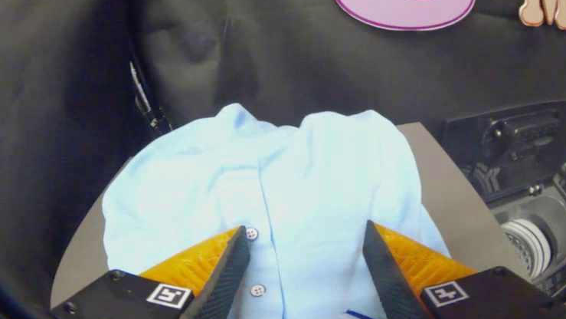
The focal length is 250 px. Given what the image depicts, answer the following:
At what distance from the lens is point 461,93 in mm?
430

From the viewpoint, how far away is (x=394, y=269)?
0.292 ft

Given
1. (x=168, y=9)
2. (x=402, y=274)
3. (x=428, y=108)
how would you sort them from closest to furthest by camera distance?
(x=402, y=274)
(x=168, y=9)
(x=428, y=108)

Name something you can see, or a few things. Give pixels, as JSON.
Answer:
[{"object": "small washing machine", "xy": [540, 231]}, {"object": "grey table", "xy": [463, 208]}, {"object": "light blue buttoned shirt", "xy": [283, 193]}]

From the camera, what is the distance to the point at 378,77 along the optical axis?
0.430 meters

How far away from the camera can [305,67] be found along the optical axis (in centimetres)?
43.0

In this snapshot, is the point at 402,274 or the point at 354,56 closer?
the point at 402,274

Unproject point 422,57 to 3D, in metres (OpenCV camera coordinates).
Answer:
(0.264, -0.219, 0.388)

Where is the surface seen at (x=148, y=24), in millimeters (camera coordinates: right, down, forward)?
(-266, -277, 360)

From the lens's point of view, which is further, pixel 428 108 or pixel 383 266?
pixel 428 108

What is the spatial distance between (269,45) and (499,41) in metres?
0.493

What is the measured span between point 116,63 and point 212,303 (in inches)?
17.64

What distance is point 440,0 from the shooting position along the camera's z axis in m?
0.294

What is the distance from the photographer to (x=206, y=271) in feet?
0.320

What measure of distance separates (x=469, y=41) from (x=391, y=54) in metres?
0.182

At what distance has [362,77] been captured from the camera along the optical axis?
1.420 ft

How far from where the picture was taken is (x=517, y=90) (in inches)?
15.66

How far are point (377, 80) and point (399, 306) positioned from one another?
455 millimetres
